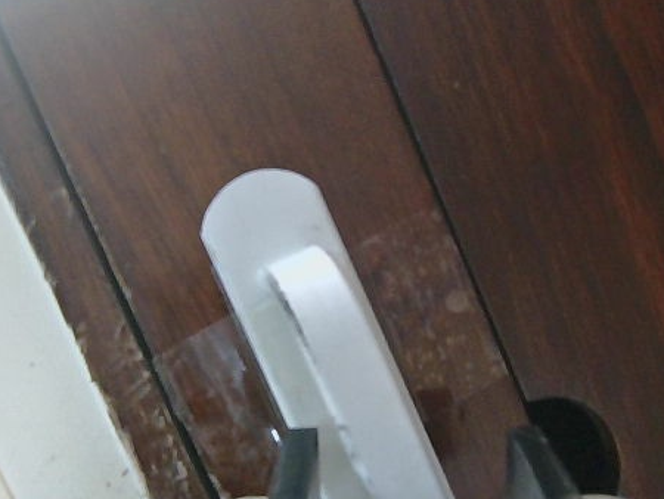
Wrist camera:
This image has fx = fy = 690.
Answer this for the image: pixel 630,16 closer to the camera than pixel 381,390?
No.
Find the depth of pixel 189,226.
16.3 centimeters.
Find the depth of pixel 312,65.
17.0 centimeters.
